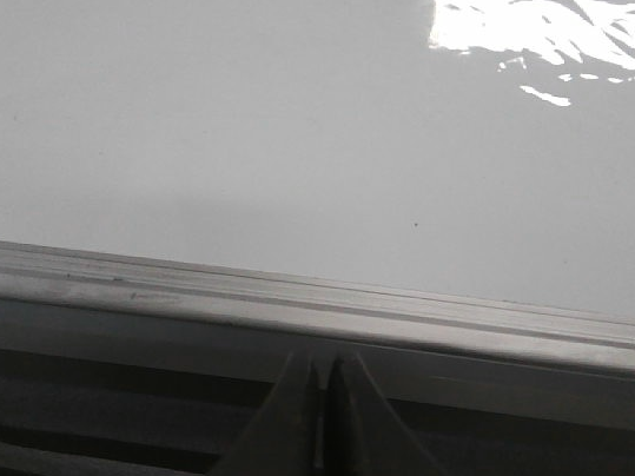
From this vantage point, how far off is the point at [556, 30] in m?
0.206 m
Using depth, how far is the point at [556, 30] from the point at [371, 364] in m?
0.135 m
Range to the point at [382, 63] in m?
0.208 m
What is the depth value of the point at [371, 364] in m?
0.198 m
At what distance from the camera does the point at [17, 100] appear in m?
0.212 m
